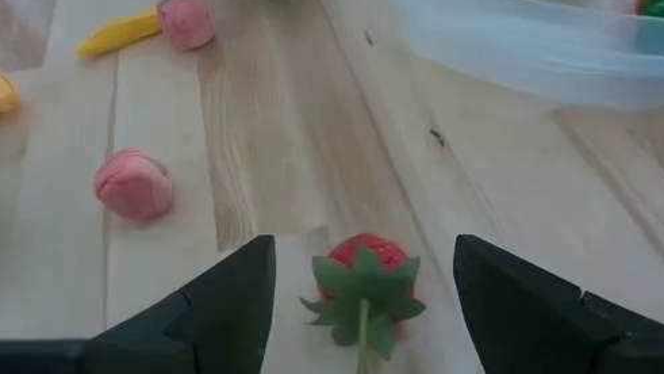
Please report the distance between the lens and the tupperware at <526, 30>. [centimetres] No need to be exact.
17
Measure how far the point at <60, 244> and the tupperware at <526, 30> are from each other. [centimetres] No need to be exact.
21
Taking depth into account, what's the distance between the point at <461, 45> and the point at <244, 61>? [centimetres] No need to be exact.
11
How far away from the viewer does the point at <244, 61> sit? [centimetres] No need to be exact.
24
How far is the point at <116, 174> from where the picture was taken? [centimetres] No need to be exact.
17
